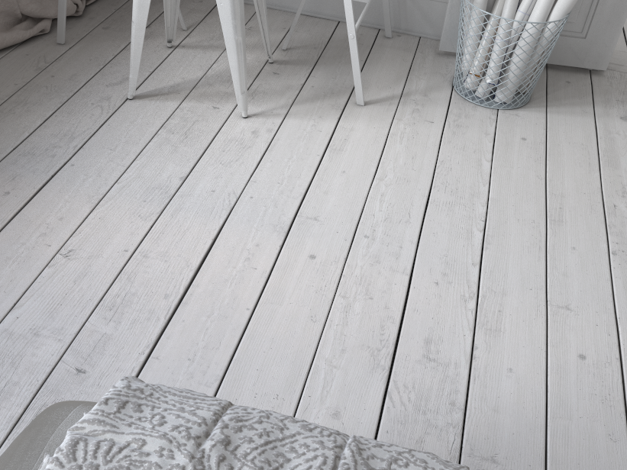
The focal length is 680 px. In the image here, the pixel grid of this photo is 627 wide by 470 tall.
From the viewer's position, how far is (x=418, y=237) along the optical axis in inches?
74.4

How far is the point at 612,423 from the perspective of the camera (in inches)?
57.1

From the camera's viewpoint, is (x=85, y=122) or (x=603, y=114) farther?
(x=603, y=114)

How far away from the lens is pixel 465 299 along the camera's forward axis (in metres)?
1.69

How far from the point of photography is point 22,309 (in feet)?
5.17

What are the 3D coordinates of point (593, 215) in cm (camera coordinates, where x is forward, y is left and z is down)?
(198, -83, -6)

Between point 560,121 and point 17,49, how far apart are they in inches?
77.2

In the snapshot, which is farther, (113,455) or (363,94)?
(363,94)

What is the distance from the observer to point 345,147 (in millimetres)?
2148

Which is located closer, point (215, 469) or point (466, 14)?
point (215, 469)

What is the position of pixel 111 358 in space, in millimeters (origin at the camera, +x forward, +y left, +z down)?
(1491, 437, 267)

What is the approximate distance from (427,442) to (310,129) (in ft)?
3.79

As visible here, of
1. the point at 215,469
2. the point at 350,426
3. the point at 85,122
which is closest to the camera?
the point at 215,469

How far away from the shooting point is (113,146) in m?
2.06

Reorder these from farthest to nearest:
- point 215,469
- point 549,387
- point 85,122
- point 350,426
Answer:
point 85,122, point 549,387, point 350,426, point 215,469

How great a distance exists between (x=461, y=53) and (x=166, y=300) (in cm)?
152

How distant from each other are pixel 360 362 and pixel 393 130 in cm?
97

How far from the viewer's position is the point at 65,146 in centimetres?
205

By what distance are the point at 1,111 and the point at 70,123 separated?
23 cm

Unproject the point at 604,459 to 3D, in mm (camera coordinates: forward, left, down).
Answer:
(1385, -600, 464)

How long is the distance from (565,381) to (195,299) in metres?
0.88

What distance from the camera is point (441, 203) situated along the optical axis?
1971mm

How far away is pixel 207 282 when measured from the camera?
1678 mm
